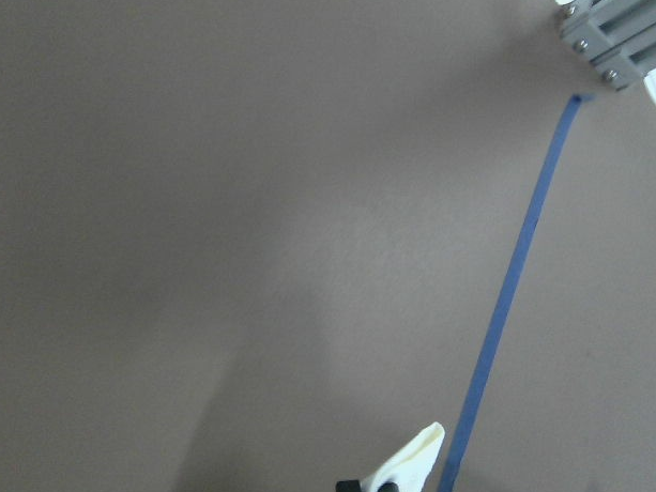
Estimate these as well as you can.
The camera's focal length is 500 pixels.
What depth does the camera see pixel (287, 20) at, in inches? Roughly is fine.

10 in.

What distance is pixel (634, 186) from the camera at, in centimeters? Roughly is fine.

I'd estimate 36 cm.

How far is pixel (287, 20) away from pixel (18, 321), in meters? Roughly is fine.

Roughly 0.19 m.

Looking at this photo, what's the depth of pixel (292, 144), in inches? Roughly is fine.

Looks like 10 in.

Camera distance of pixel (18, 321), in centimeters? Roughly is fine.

That's 19 cm.

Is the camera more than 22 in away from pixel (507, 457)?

No.

